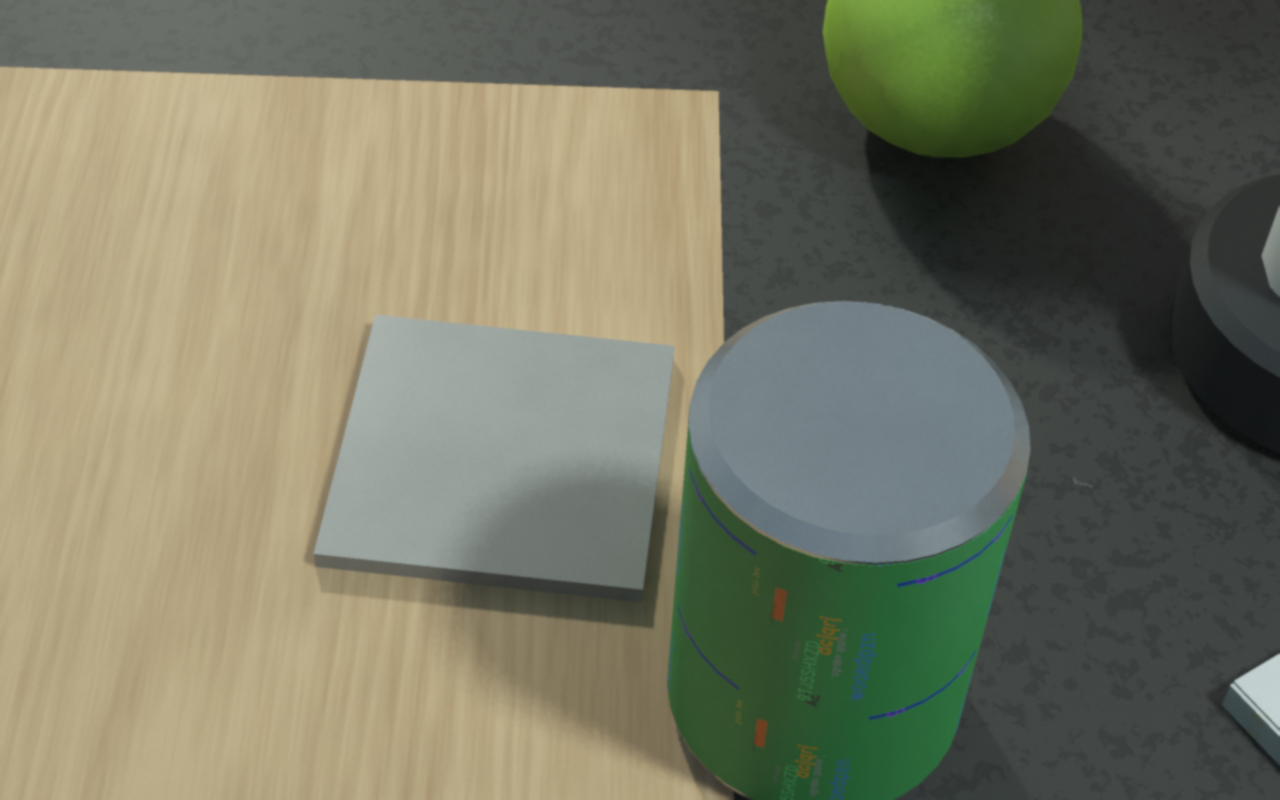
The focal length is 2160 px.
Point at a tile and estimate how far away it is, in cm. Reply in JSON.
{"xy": [500, 459], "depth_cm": 58.7}
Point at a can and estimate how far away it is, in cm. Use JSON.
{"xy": [838, 549], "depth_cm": 44.4}
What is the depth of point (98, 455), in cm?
59.1
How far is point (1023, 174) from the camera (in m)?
0.679
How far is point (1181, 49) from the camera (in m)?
0.722
